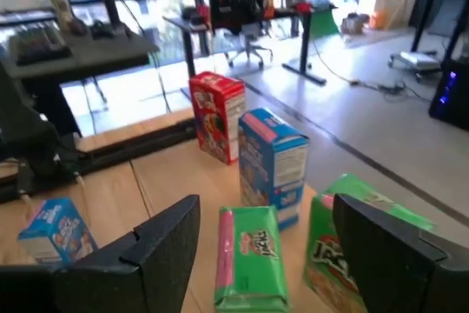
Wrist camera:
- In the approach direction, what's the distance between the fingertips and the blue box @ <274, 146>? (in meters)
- 0.146 m.
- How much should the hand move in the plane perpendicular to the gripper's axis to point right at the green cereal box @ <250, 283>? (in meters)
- 0.007 m left, then 0.060 m down.
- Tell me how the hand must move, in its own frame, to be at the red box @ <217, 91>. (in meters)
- 0.046 m left, then 0.006 m up, then 0.279 m forward.
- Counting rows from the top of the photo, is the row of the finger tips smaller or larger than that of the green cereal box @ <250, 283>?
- Smaller.
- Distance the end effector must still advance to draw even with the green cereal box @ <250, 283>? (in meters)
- 0.021 m.
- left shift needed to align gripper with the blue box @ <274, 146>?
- No.
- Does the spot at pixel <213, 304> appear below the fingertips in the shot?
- Yes.
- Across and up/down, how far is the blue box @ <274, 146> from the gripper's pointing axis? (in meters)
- 0.016 m right, then 0.025 m down.
